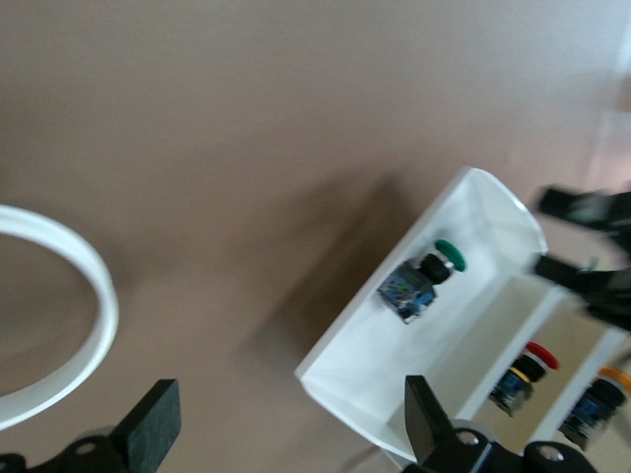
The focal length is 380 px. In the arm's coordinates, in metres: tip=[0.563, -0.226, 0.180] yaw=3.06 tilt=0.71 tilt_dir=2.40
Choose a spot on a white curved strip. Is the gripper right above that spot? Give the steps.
White curved strip: at (27, 226)
Going straight down, the gripper lands at: (173, 230)
Error right in the image ≈ -0.086 m
Error up in the image ≈ 0.034 m
Image right, in the arm's axes = (cos(yaw), sin(yaw)) = (cos(3.06), sin(3.06)) = (-0.997, 0.082)
Image up, in the arm's axes = (-sin(yaw), cos(yaw)) = (-0.082, -0.997)
Move = error right × image right + error up × image up = -0.086 × (-0.997, 0.082) + 0.034 × (-0.082, -0.997) = (0.083, -0.041) m
Target = tip + move = (0.563, -0.226) + (0.083, -0.041) = (0.646, -0.267) m
Distance to move = √(0.083² + (-0.041)²) = 0.093 m
Lined up (within 0.02 m)? 0.093 ≥ 0.02, so no
